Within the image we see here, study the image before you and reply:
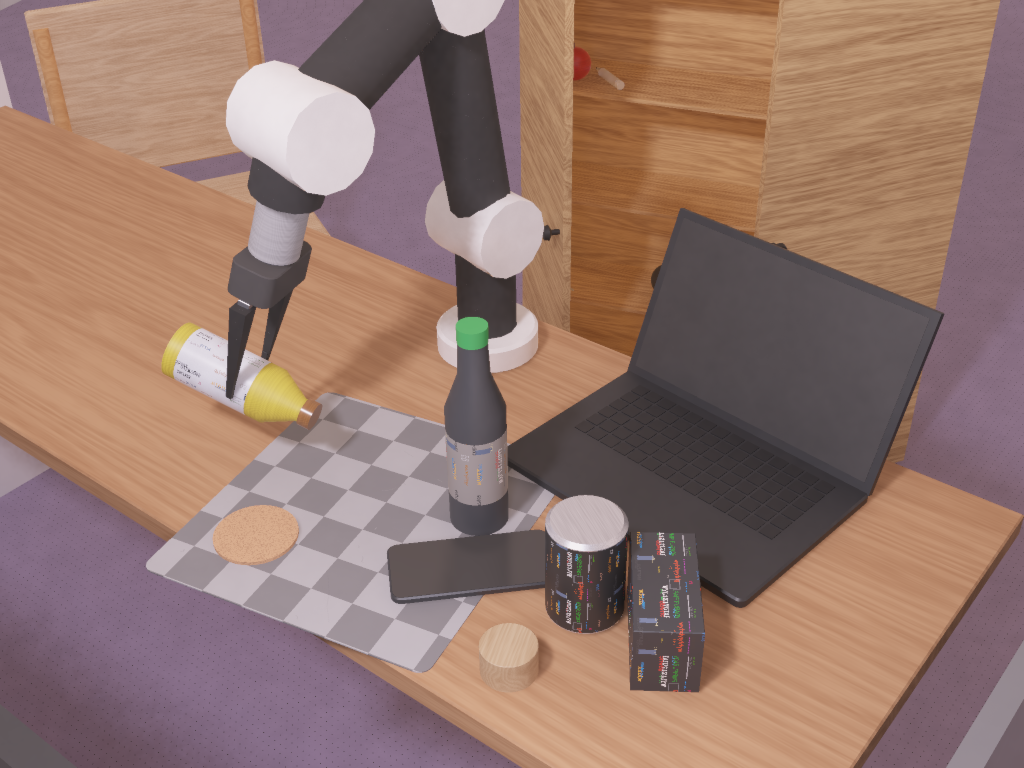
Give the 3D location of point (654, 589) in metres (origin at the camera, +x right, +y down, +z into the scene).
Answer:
(0.124, 0.179, 1.095)

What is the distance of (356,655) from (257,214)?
0.420 metres

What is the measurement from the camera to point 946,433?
259.9 centimetres

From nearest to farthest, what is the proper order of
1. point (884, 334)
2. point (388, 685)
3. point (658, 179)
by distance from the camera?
1. point (884, 334)
2. point (388, 685)
3. point (658, 179)

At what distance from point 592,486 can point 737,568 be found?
0.181m

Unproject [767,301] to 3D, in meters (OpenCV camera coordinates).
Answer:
(0.274, -0.089, 1.351)

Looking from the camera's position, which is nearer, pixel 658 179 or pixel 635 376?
pixel 635 376

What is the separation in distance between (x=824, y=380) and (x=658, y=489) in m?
0.208

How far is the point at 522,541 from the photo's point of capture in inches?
48.91

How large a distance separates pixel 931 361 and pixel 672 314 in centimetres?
157.6

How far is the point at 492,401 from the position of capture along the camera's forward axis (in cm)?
118.4

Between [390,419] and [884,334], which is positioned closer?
[884,334]

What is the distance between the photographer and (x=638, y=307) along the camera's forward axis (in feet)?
8.455

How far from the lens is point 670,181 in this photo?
2.541 m

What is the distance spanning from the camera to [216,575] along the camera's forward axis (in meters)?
1.221

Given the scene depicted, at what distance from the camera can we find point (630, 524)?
1255mm

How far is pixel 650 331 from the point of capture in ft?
4.764
